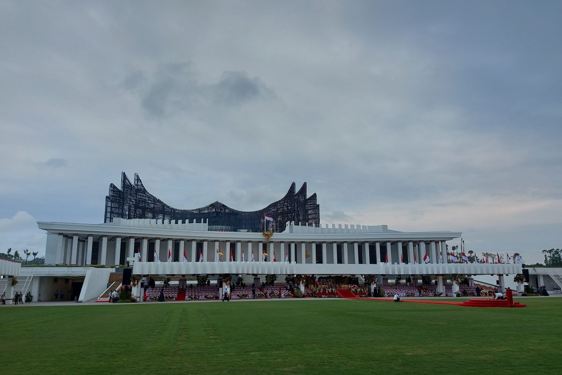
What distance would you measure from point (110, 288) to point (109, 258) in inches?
1036

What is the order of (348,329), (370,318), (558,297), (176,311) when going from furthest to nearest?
(558,297) > (176,311) > (370,318) > (348,329)

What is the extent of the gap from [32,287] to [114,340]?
41.0 m

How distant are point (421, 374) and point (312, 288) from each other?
164ft

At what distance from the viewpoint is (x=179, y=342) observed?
12.6 m

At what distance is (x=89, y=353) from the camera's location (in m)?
10.8

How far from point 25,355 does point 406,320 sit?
13.7m

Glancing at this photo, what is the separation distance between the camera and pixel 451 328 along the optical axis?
14.8 meters

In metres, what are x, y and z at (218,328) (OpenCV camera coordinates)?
(-2.33, 5.22, 16.33)

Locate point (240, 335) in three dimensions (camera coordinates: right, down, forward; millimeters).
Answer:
(-1296, 4725, 14125)

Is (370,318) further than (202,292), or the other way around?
(202,292)

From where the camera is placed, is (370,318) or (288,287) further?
(288,287)

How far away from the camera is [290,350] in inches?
425

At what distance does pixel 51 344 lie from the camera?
12.5 metres

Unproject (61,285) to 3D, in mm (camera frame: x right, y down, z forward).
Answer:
(-27350, 12146, 54938)

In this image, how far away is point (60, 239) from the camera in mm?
67000

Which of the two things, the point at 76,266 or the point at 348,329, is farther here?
the point at 76,266

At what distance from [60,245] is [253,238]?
31.2 m

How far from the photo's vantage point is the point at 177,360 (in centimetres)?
970

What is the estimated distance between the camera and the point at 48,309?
3150 cm

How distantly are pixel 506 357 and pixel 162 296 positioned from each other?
42.0m

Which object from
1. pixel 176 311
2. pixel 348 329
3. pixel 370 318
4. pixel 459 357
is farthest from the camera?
pixel 176 311

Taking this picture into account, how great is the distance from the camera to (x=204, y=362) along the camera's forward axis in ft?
30.7
